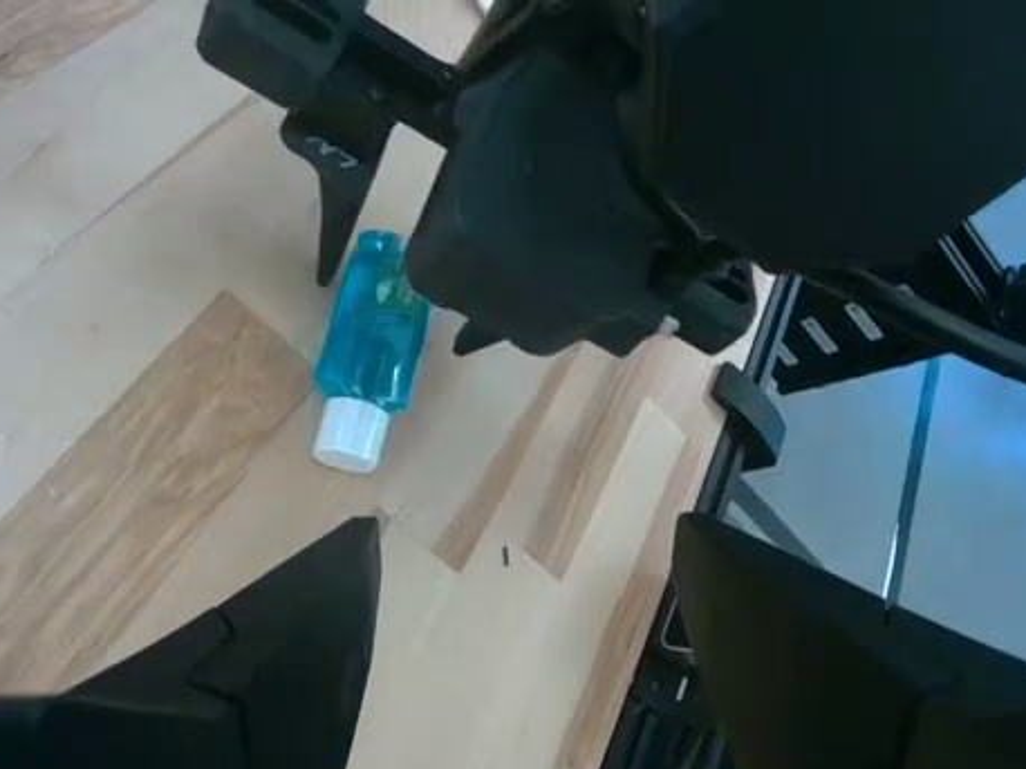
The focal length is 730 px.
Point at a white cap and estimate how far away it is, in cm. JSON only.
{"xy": [355, 427], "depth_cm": 24.8}
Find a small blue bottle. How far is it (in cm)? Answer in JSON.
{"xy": [368, 362], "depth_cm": 25.0}
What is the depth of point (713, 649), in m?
0.093
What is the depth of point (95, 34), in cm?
24.8
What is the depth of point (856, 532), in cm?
203.0
